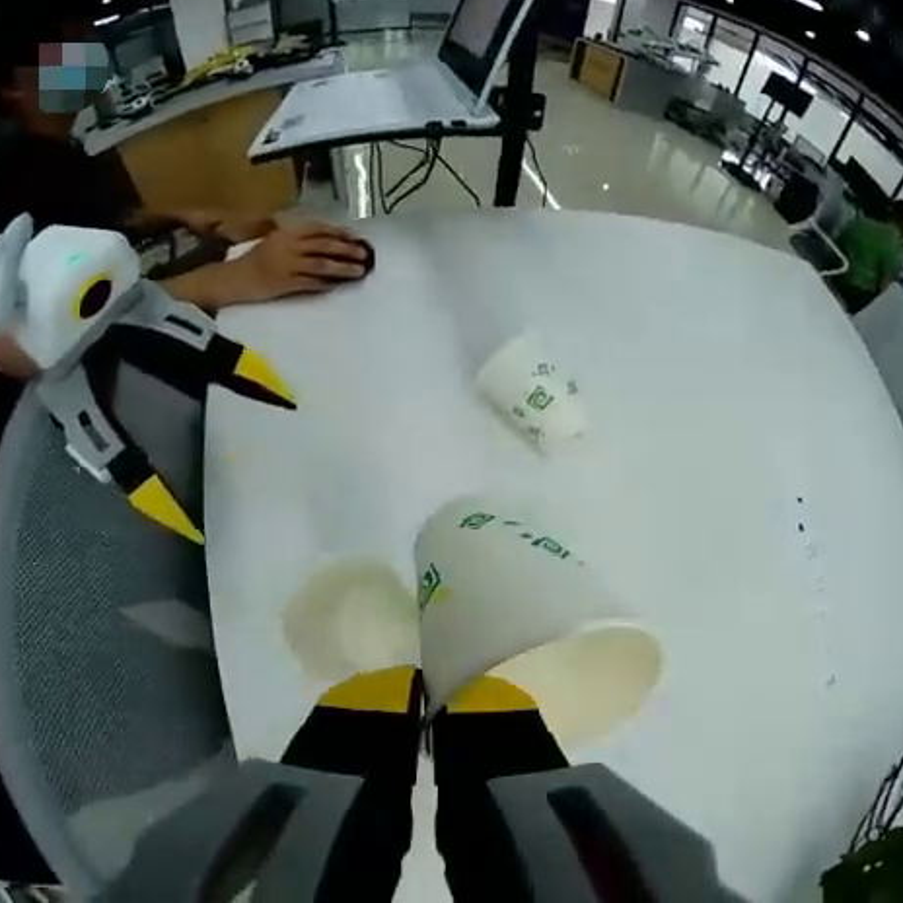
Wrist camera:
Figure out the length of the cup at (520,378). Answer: 8.8 centimetres
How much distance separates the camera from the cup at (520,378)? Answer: 29.9 centimetres
